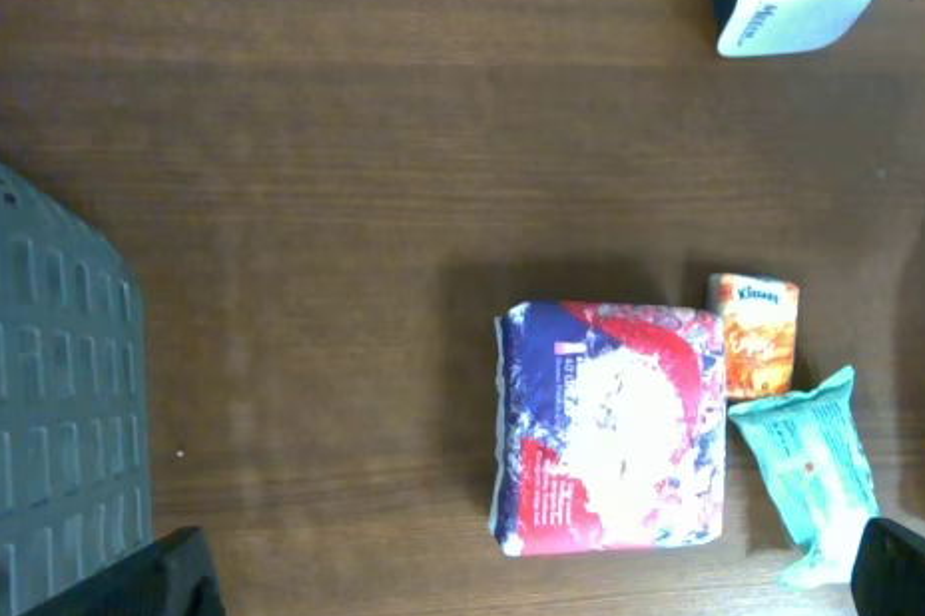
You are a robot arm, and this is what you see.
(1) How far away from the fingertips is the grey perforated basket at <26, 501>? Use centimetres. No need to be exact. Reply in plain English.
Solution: The straight-line distance between the gripper tips and the grey perforated basket at <26, 501> is 23 centimetres.
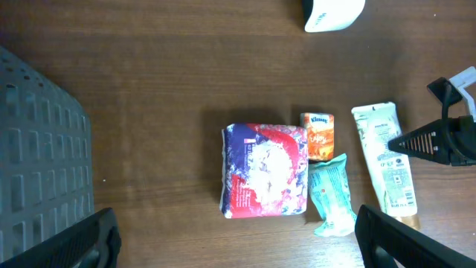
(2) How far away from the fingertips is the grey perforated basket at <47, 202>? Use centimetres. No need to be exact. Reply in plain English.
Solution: The straight-line distance between the gripper tips and the grey perforated basket at <47, 202> is 23 centimetres.
